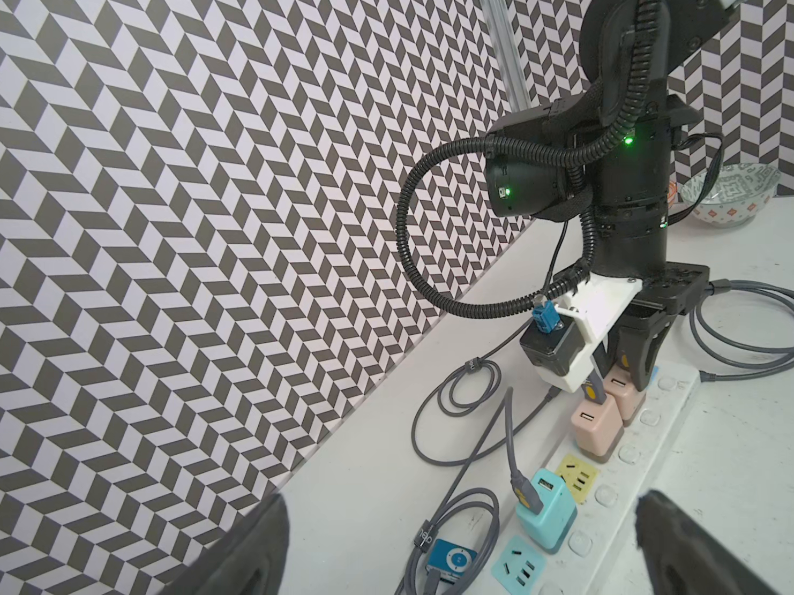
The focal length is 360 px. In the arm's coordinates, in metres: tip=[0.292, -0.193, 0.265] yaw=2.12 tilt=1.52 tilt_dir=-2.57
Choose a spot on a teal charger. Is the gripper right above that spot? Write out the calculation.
Teal charger: pixel (546, 515)
Spot straight below the gripper: below the image
Gap right in the image: about -0.008 m
Gap up in the image: about 0.108 m
Image right, in the arm's axes = (cos(yaw), sin(yaw)) = (cos(2.12), sin(2.12)) = (-0.522, 0.853)
Image up, in the arm's axes = (-sin(yaw), cos(yaw)) = (-0.853, -0.522)
Move = gap right * image right + gap up * image up = -0.008 * (-0.522, 0.853) + 0.108 * (-0.853, -0.522) = (-0.088, -0.063) m
New position = tip + move = (0.292, -0.193) + (-0.088, -0.063) = (0.204, -0.256) m
Length of the move = sqrt((-0.088)^2 + (-0.063)^2) = 0.108 m
Lined up (within 0.02 m)? 0.108 >= 0.02, so no
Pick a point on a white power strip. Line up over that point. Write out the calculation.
White power strip: pixel (639, 442)
Spot straight below the gripper: below the image
Gap right in the image: about 0.086 m
Gap up in the image: about 0.169 m
Image right, in the arm's axes = (cos(yaw), sin(yaw)) = (cos(2.12), sin(2.12)) = (-0.522, 0.853)
Image up, in the arm's axes = (-sin(yaw), cos(yaw)) = (-0.853, -0.522)
Move = gap right * image right + gap up * image up = 0.086 * (-0.522, 0.853) + 0.169 * (-0.853, -0.522) = (-0.189, -0.015) m
New position = tip + move = (0.292, -0.193) + (-0.189, -0.015) = (0.103, -0.208) m
Length of the move = sqrt((-0.189)^2 + (-0.015)^2) = 0.190 m
Lined up already (within 0.02 m)? 0.190 >= 0.02, so no
